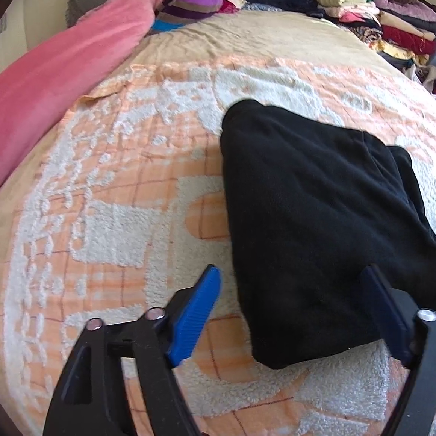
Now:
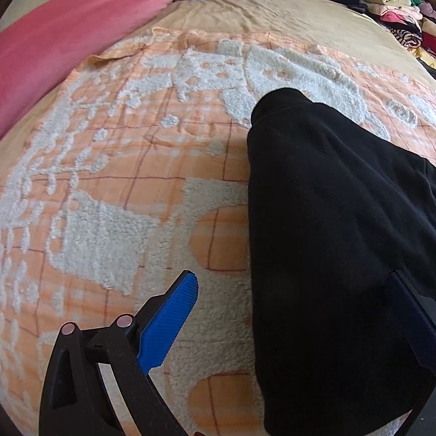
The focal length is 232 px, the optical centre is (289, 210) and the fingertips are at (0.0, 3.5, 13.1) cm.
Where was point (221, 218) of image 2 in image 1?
[207, 201]
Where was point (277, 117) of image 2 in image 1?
[237, 120]
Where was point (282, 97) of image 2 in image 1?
[241, 105]
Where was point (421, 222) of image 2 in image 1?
[358, 175]
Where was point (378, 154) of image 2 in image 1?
[320, 133]
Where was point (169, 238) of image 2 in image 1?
[169, 221]
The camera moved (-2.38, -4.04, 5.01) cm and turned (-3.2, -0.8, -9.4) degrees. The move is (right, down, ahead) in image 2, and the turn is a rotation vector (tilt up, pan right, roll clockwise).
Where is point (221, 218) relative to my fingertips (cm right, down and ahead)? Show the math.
In image 1: (207, 201)
Lens distortion: small
Corrected for the turn = (207, 201) rotated by (3.2, 0.8, 9.4) degrees = (214, 175)
Parallax in y = 175 - 218 = -43 px
Pixels from centre = 175 - 210 = -35 px
Depth = (focal length * move down - pixels from centre * move ahead) / parallax = (232 * (-4.04) - (-35) * 5.01) / (-43) = (-937.28 - (-175.35)) / (-43) = -761.93 / (-43) = 17.7 cm
Right of the camera ≈ -5.4 cm
Down from the camera ≈ 0.6 cm
Offset = (right, down, depth) - fingertips = (-5.4, 0.6, 17.7) - (0.0, 3.5, 13.1) = (-5.4, -2.9, 4.6) cm
Between the fingers? no
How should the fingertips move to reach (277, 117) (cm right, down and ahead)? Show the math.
In image 1: (237, 120)
Lens distortion: too large to triangulate
Depth ≈ 16.3 cm
Right of the camera ≈ -0.9 cm
Down from the camera ≈ -7.0 cm
Offset = (right, down, depth) - fingertips = (-0.9, -7.0, 16.3) - (0.0, 3.5, 13.1) = (-0.9, -10.5, 3.2) cm
Between the fingers? no
